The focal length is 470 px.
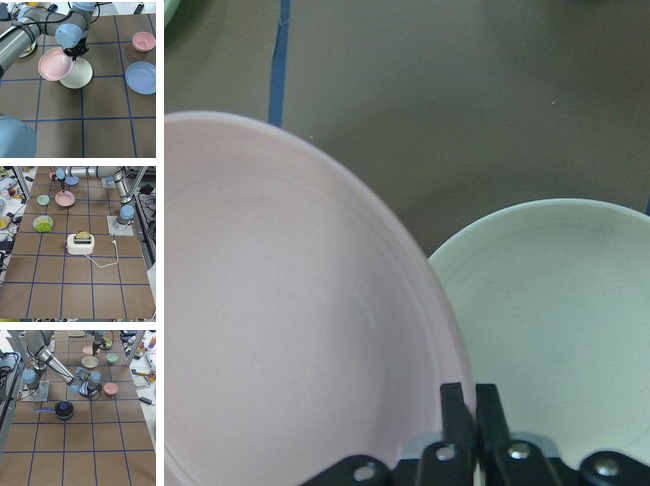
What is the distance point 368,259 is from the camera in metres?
0.179

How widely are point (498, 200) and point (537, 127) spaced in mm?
45

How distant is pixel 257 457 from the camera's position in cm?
20.9

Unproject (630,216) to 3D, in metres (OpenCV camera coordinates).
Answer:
(0.107, -0.013, 0.220)

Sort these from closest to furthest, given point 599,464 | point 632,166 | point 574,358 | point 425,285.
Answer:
point 599,464 → point 425,285 → point 632,166 → point 574,358

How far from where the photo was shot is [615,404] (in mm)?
260

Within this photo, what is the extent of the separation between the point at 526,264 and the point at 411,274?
11.4 centimetres

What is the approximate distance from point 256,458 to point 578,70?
245 millimetres

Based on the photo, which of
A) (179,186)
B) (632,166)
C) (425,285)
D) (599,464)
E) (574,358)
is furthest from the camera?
(574,358)

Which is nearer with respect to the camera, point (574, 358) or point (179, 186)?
point (179, 186)

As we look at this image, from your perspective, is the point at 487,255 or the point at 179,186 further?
the point at 487,255

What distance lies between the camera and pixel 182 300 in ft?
0.677

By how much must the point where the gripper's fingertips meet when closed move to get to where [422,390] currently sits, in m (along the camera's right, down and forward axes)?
(-0.015, -0.002, 0.021)

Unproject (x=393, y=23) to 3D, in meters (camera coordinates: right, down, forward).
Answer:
(-0.008, -0.123, 0.264)

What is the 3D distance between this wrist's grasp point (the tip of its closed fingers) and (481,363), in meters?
0.123

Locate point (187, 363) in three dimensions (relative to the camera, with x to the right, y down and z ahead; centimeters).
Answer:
(-9.5, 5.3, 21.0)

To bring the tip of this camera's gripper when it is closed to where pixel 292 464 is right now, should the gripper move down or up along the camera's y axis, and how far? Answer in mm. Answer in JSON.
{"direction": "down", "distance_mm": 39}

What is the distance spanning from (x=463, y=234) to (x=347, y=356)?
102 millimetres

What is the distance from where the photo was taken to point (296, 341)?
7.74 inches

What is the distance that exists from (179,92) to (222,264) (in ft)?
0.542

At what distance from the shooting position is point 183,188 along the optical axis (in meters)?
0.191

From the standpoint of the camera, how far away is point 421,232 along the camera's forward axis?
0.915 ft

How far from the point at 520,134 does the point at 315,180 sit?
131mm

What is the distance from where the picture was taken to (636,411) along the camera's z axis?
0.252 metres

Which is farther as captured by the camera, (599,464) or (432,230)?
(432,230)

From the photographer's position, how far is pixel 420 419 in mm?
181

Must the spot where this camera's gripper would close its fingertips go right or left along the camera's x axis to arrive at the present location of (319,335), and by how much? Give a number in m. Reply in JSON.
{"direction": "left", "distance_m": 0.057}
